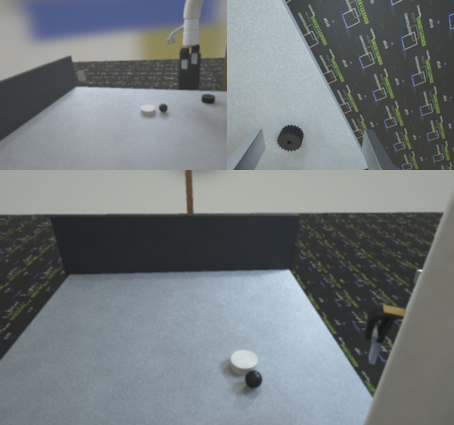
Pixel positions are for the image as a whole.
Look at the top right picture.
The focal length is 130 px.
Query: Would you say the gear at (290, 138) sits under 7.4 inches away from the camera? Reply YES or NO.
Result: NO
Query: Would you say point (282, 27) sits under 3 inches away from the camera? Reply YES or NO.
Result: NO
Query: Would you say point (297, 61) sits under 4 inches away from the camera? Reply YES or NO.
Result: NO
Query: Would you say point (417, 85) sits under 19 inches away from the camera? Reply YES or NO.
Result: NO
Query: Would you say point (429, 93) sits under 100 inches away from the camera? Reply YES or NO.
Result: YES
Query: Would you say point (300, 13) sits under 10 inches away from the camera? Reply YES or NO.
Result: NO
